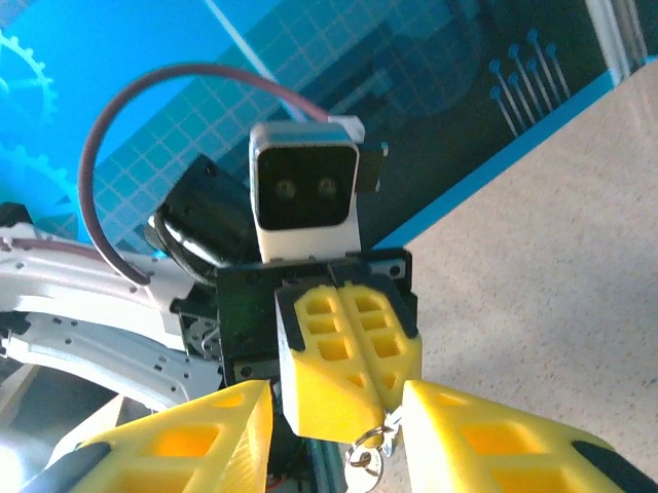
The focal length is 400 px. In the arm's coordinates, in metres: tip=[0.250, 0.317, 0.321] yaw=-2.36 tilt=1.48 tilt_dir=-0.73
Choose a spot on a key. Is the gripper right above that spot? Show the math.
Key: at (389, 437)
Where the gripper would land: below the picture
Error right in the picture ≈ -0.006 m
Error up in the picture ≈ 0.012 m
Picture right, in the arm's axes = (cos(yaw), sin(yaw)) = (cos(-2.36), sin(-2.36)) = (-0.710, -0.704)
Picture up, in the arm's axes = (-sin(yaw), cos(yaw)) = (0.704, -0.710)
Move = error right · picture right + error up · picture up = -0.006 · (-0.710, -0.704) + 0.012 · (0.704, -0.710) = (0.013, -0.004) m
Goal = tip + move = (0.250, 0.317) + (0.013, -0.004) = (0.263, 0.313) m
Length of the move = √(0.013² + (-0.004)²) = 0.014 m
Lined up (within 0.02 m)? 0.014 < 0.02, so yes
